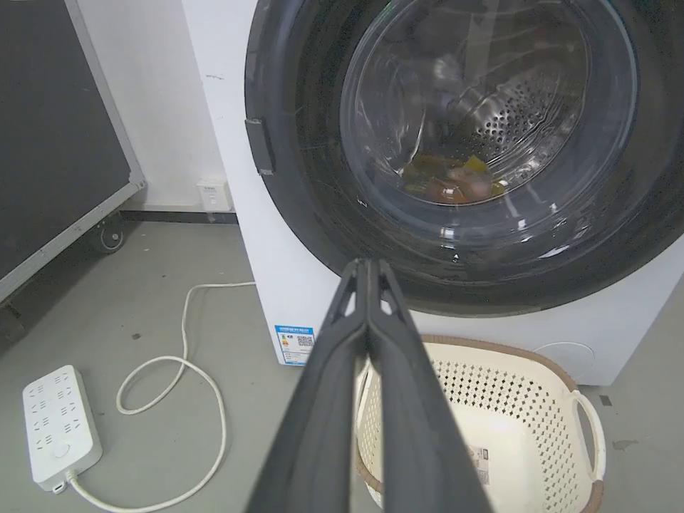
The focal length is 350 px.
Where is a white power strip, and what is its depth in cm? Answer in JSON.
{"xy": [63, 439], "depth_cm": 57.1}
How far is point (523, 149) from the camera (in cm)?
42.0
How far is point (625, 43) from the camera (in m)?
0.318
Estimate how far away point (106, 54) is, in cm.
90.9
